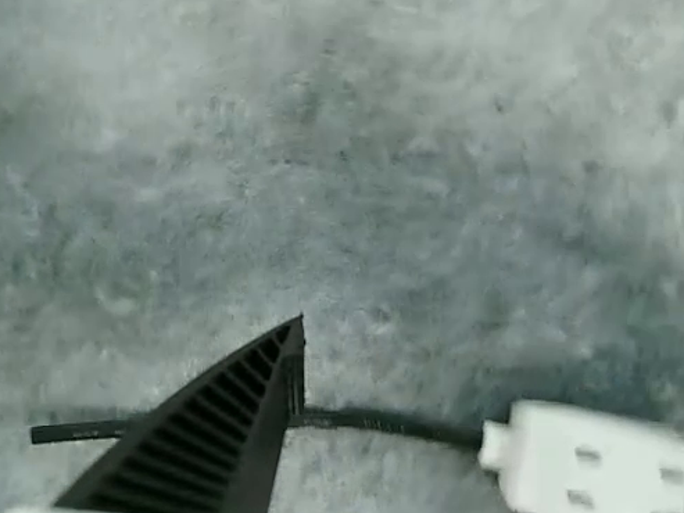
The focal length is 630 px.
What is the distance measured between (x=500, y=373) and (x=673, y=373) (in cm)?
5.0

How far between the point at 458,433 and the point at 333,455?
0.120 feet

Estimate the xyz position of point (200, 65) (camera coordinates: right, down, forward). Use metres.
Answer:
(-0.044, -0.060, 0.196)

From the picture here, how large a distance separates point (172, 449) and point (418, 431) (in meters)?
0.102

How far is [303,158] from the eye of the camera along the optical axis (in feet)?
0.631

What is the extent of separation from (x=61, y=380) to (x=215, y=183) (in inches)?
2.93

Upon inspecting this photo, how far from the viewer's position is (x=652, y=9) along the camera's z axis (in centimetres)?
19.5

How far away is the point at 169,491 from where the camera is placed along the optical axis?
0.086 metres

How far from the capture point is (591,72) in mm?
194

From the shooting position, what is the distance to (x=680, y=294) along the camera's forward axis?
0.186m

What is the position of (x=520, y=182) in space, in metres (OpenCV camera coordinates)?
(0.054, -0.022, 0.190)

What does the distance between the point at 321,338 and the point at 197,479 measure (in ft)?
0.320

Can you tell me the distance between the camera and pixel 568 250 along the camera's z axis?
187 mm

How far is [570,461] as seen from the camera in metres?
0.167

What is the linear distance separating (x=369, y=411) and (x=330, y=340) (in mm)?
23

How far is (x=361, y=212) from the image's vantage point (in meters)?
0.190

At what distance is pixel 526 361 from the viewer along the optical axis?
18.4 cm

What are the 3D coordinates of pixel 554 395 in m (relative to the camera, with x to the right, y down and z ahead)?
(0.062, 0.040, 0.184)
